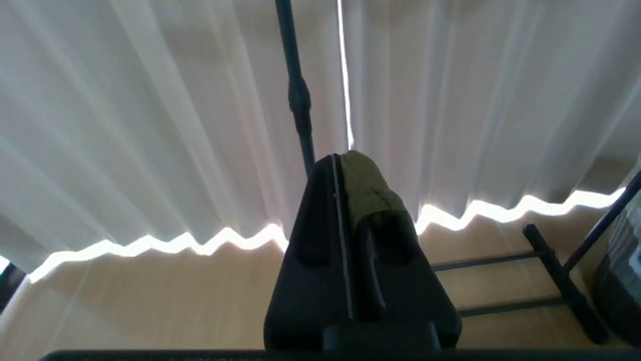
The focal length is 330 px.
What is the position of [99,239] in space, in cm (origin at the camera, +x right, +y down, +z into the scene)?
(-86.6, 23.6, 127.6)

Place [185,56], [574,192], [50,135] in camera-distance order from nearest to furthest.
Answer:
1. [185,56]
2. [50,135]
3. [574,192]

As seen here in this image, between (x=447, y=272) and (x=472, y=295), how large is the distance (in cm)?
10.0

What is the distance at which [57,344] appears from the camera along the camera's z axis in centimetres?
108.1

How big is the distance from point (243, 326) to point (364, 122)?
2.427 feet

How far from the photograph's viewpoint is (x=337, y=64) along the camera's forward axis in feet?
2.421

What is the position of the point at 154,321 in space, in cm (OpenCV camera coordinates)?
(-54.9, 47.8, 108.2)

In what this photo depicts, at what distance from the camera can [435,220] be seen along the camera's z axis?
1.198m

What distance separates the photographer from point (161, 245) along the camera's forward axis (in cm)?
127.4

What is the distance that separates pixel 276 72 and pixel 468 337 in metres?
0.917

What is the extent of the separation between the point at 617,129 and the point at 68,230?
74.38 inches

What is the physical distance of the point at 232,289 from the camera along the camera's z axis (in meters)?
1.125

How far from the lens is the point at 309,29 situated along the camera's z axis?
2.318ft

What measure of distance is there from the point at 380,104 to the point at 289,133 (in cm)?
25.9

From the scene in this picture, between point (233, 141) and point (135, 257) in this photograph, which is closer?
point (233, 141)

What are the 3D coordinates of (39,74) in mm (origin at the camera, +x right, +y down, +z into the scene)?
(-671, -254, 775)

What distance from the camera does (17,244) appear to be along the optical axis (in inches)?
48.30

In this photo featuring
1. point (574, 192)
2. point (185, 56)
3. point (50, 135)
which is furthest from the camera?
point (574, 192)

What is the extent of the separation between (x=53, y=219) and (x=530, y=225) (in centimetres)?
172.3

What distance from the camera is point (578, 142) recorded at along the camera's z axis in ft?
3.170

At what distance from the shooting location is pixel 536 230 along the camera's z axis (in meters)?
1.112

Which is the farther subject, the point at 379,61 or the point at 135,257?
the point at 135,257
